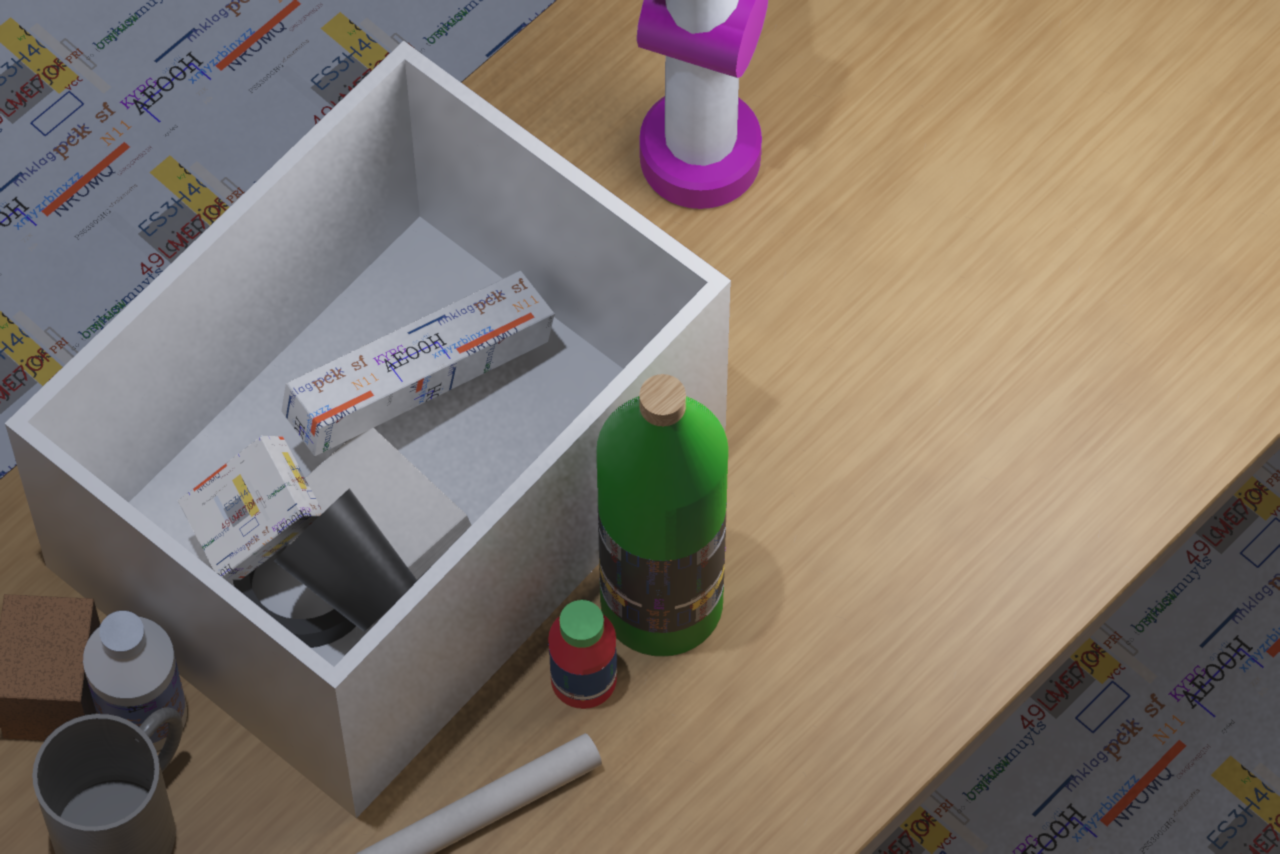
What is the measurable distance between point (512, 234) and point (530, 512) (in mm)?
296

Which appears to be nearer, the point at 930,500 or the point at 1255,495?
the point at 930,500

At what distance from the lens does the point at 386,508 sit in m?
2.984

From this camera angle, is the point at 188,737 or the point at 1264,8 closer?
the point at 188,737

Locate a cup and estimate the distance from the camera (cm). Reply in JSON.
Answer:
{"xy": [348, 562], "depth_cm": 289.6}

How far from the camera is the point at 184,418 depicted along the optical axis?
119.92 inches

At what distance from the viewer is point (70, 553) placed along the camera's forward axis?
296.5 cm

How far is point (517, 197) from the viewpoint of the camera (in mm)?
3014

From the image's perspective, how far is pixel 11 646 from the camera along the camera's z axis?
2.927m

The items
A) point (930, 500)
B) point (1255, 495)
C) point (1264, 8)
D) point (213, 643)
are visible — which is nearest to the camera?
point (213, 643)

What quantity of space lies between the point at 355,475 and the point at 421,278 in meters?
0.206

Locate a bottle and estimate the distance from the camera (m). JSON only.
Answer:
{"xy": [133, 671], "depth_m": 2.874}

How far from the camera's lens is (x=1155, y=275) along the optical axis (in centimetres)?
314.6

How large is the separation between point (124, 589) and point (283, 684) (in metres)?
0.170

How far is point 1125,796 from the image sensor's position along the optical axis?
382.6cm

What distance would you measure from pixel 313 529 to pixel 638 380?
0.245 meters

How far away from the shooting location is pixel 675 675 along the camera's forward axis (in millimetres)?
2995

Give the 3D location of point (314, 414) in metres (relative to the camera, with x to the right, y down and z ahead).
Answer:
(-0.228, -0.009, 2.973)

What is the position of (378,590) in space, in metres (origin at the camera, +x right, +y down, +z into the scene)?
(-0.179, 0.112, 2.900)
